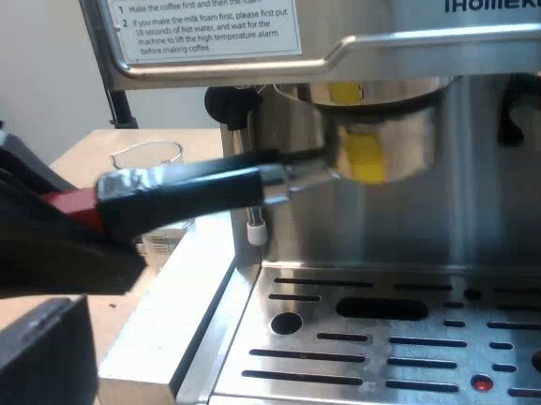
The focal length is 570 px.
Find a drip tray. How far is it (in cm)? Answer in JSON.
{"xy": [325, 335], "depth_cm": 33.7}
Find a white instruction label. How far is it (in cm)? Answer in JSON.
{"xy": [248, 21], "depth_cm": 20.7}
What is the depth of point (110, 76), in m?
0.229
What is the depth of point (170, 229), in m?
0.462
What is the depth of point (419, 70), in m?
0.205
